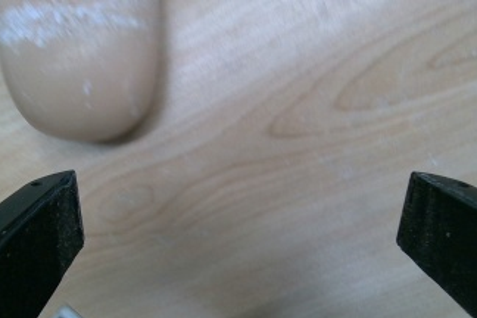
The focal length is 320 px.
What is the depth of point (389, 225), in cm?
13.0
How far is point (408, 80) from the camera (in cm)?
12.3
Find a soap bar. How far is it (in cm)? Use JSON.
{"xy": [77, 66], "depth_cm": 10.3}
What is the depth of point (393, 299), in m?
0.133
